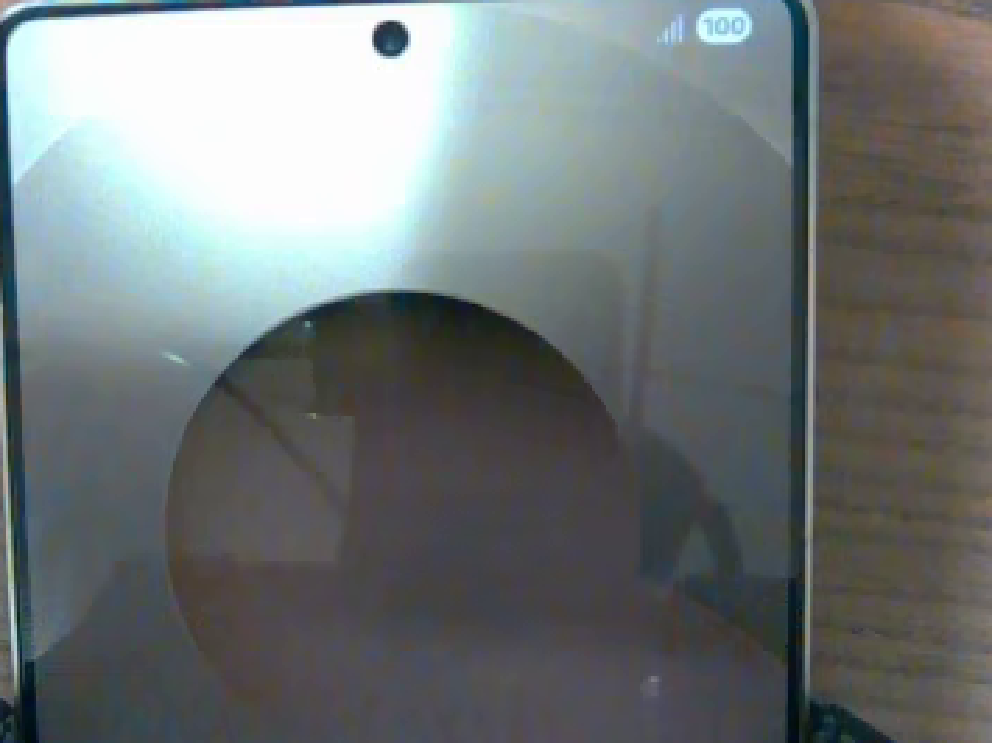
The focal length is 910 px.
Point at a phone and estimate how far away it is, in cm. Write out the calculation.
Position in the image: (409, 213)
Endpoints: (6, 456), (808, 456)
Span in the image = 808 − 6 = 802 px
Real span ≈ 7.8 cm
Distance from the camera = focal length × real span ÷ span in the image = 910 × 7.8 ÷ 802 = 8.9 cm
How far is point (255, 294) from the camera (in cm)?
8.6
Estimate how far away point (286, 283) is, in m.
0.09
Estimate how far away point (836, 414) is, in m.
0.09
